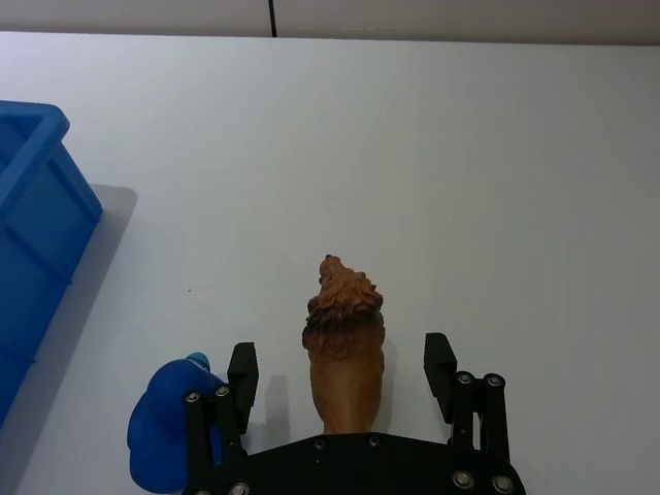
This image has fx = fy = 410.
Need depth of pixel (26,79) from the camera. Give it in inches.
14.2
Depth to the brown doll at (345,310), please. Give it in inches.
6.0
What's the spatial distance between the brown doll at (345,310) and the white table at (464,155)? Give it in inches.
7.9
what depth is the white table at (464,155) at
Give it in inches.
11.9
Distance of pixel (367,46) from camera < 8 in?
No.
